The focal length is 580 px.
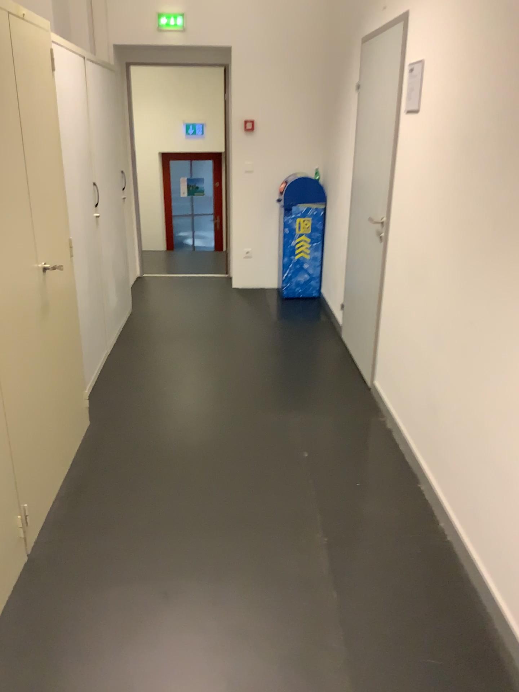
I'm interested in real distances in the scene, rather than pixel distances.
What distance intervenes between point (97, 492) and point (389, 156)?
224 centimetres

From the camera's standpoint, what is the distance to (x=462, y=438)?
2.17 metres

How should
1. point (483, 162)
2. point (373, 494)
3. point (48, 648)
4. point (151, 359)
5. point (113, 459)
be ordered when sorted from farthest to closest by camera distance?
point (151, 359) > point (113, 459) > point (373, 494) > point (483, 162) > point (48, 648)

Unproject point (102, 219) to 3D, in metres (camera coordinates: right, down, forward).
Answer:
(-1.03, -0.79, 3.83)

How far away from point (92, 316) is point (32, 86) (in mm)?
1331

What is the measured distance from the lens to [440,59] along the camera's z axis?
7.81ft

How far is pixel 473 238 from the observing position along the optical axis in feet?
6.76

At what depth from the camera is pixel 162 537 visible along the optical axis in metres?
2.23

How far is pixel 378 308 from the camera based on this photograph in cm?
335

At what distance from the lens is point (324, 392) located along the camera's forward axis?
11.4ft

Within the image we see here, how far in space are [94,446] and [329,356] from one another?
178 centimetres

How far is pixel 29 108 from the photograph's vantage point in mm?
2156

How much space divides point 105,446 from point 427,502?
1.53m

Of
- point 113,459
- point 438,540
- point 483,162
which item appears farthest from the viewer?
point 113,459

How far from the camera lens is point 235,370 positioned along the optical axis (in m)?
3.77

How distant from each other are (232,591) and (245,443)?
998 mm

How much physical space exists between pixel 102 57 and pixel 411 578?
3.81 meters

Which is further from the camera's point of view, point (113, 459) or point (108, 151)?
point (108, 151)

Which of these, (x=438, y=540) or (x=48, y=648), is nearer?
(x=48, y=648)

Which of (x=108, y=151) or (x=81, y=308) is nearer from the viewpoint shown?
(x=81, y=308)

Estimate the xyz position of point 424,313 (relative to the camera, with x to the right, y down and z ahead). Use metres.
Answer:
(0.74, -0.11, 2.60)

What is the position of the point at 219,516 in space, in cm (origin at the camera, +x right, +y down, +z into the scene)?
(-16, 73, 237)

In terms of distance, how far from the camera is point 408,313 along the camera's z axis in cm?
284
